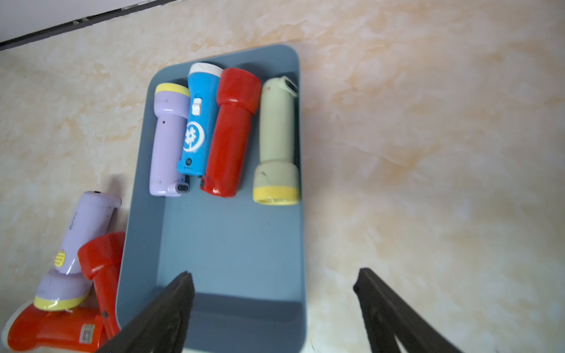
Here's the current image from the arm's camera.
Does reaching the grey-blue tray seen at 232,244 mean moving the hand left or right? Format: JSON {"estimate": "left"}
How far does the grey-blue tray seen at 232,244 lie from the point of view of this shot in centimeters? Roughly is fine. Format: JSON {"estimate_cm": 22}
